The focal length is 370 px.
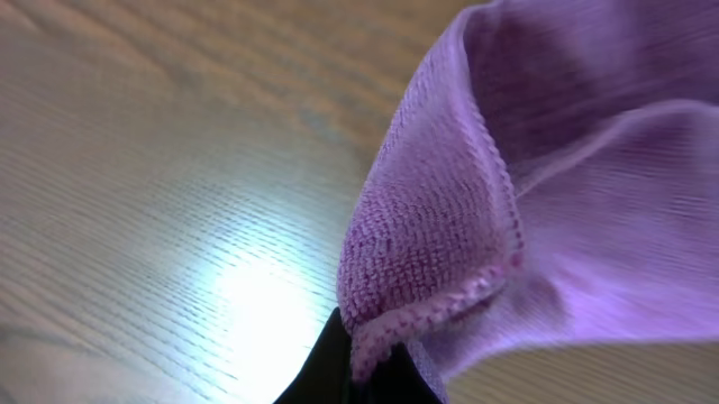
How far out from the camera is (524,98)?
0.18m

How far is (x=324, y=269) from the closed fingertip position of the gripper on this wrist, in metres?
0.11

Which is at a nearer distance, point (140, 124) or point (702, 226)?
point (702, 226)

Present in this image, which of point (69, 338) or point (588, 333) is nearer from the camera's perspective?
point (588, 333)

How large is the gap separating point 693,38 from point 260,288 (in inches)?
9.61

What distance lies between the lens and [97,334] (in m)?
0.23

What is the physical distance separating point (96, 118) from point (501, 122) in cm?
22.6

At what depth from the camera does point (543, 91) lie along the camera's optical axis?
17.4cm

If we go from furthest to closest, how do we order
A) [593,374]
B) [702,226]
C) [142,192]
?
[142,192], [593,374], [702,226]

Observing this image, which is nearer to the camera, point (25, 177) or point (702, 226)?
point (702, 226)

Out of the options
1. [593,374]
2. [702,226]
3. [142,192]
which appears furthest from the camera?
[142,192]

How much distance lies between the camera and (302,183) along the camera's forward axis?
0.20 m

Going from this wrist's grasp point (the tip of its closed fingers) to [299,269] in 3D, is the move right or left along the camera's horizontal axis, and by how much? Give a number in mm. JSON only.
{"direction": "left", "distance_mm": 32}

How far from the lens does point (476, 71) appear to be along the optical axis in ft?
0.58

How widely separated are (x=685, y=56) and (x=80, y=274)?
34.5cm

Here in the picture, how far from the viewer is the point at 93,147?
0.701 ft

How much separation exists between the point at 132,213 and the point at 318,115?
0.417ft

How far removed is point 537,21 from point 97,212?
0.26 meters

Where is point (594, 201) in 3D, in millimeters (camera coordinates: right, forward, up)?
(114, 173, -1)

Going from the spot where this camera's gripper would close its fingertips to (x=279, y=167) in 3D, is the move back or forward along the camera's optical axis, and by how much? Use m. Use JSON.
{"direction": "forward", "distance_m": 0.104}

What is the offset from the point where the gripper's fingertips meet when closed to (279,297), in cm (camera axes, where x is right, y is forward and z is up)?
(-4.4, 11.3, -2.1)

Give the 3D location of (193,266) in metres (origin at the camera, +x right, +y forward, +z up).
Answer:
(-0.096, 0.213, -0.039)

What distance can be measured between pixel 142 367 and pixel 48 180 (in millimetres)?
129

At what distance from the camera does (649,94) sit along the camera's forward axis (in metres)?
0.17

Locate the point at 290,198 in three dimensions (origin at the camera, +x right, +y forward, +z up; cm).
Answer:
(-3.6, 20.0, 0.1)

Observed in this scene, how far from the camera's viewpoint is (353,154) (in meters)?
0.19

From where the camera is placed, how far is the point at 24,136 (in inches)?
8.62
